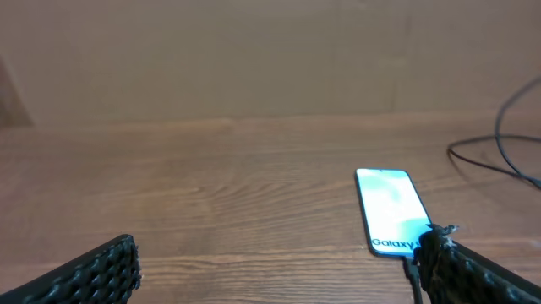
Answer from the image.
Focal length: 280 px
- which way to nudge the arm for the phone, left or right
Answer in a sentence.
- Pretty sure it's right.
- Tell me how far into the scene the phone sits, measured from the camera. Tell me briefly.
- Estimated at 0.32 metres.
